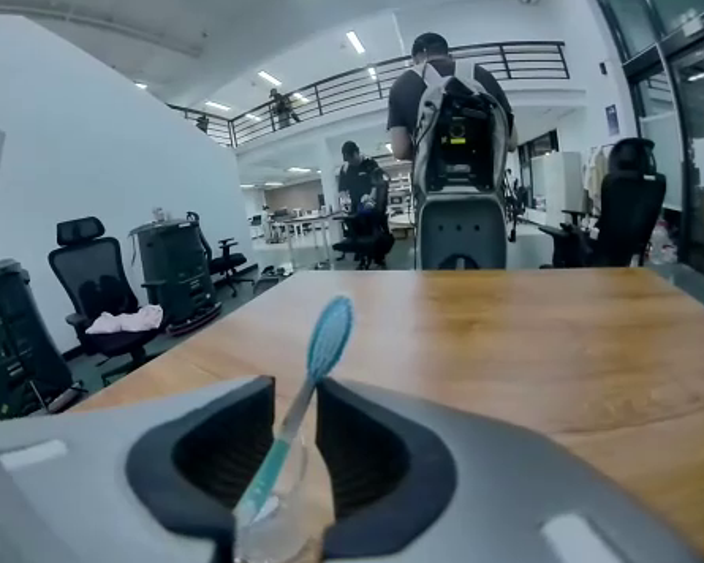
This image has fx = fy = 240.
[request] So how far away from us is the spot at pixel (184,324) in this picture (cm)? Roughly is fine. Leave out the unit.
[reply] 181
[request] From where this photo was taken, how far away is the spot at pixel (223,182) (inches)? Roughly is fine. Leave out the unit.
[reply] 121
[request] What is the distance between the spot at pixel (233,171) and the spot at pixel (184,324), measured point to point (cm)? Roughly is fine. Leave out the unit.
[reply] 272
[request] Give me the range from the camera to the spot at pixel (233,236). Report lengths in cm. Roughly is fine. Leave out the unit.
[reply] 328
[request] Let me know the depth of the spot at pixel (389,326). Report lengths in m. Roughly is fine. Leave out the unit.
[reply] 0.41
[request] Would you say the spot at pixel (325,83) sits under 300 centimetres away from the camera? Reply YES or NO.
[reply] NO.
